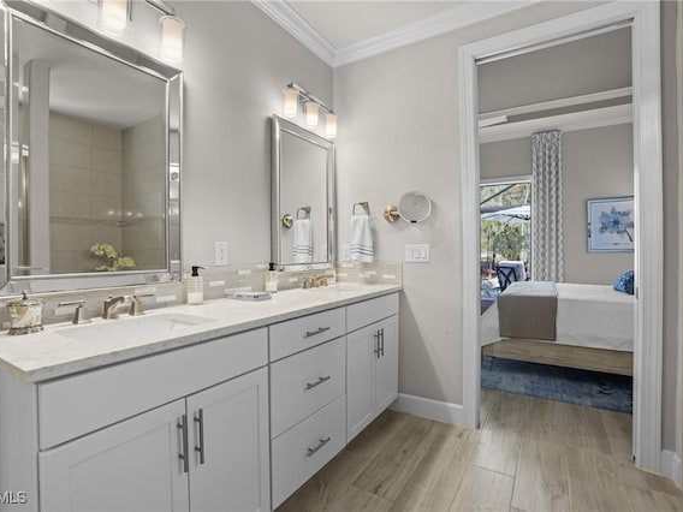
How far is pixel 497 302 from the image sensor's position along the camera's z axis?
11.3 feet

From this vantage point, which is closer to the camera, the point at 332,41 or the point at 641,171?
the point at 641,171

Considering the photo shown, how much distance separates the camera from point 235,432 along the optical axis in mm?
1249

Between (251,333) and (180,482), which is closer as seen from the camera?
(180,482)

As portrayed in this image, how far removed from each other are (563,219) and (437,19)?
392cm

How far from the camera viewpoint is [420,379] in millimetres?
2573

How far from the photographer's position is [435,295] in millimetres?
2517

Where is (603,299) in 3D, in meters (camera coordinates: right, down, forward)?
(2.14, 0.36, 3.11)

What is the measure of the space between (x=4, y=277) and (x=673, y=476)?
9.82 ft

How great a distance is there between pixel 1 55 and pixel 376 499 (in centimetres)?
222

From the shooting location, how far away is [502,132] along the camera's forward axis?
5541 mm

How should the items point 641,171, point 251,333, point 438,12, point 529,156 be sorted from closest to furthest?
1. point 251,333
2. point 641,171
3. point 438,12
4. point 529,156

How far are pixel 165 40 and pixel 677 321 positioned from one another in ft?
9.08

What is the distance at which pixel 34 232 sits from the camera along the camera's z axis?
125 cm

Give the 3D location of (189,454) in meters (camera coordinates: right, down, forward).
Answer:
(-0.46, 0.60, 1.10)

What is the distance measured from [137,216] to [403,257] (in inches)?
67.3

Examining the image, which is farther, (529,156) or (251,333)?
(529,156)

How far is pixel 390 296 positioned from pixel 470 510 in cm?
121

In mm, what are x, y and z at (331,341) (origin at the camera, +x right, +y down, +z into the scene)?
(-52, 420, 1802)

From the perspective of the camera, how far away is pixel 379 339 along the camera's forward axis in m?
2.31

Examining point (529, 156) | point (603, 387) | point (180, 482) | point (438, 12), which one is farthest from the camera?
point (529, 156)

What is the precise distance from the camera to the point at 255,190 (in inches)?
86.6

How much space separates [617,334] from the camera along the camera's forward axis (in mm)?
2941
